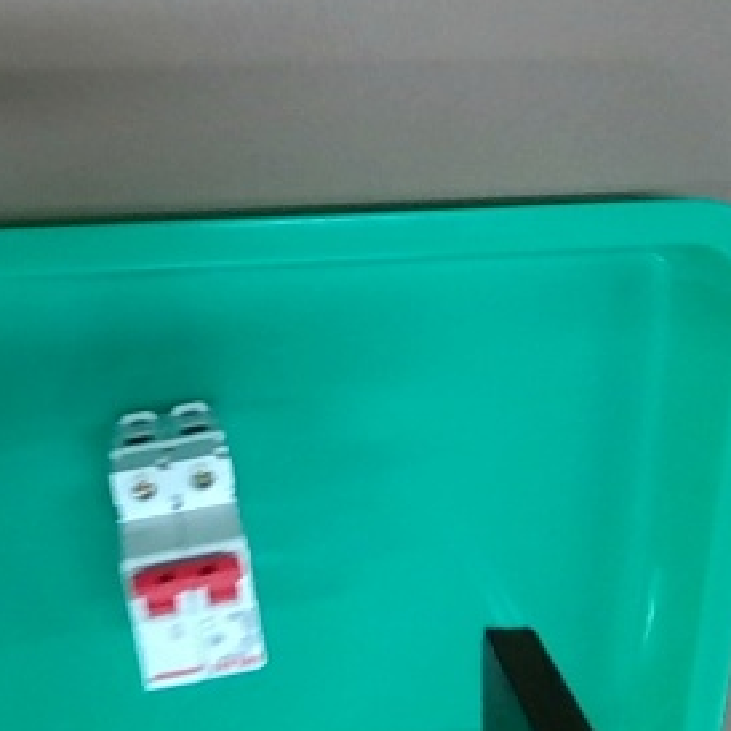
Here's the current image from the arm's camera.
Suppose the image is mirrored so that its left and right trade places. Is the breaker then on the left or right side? Right
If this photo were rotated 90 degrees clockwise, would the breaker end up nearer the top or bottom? Top
